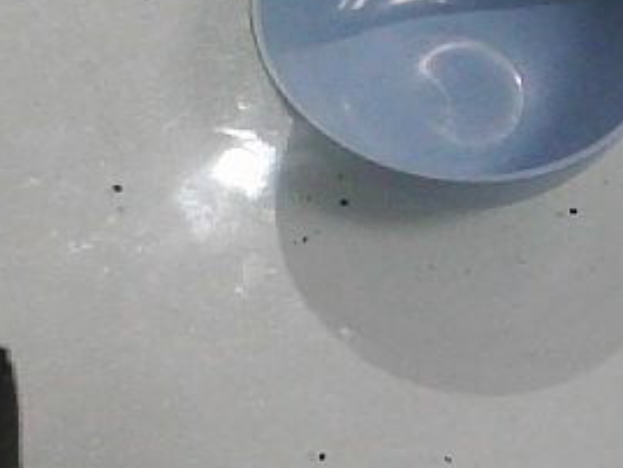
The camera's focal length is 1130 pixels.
Give the 3D distance separating pixel (480, 117) and pixel (552, 93). A rough figure will do.
0.03 m
Let me check the distance from pixel (93, 397) to pixel (19, 59). A rough figure will do.
0.14 m
distance from camera to pixel (19, 59)? A rough figure will do.
0.42 m
What's the distance to pixel (93, 397) from the camera position? A rough figure will do.
0.36 m
Could you estimate how far pixel (480, 117) is from the camera? A rough figure will do.
0.40 m
What distance is pixel (424, 304) from the camera at? A rough figure will do.
0.37 m
distance camera pixel (552, 93)
A rough figure will do.
0.39 m
How much distance separates the camera from pixel (411, 89)? A rough figure will do.
0.40 m
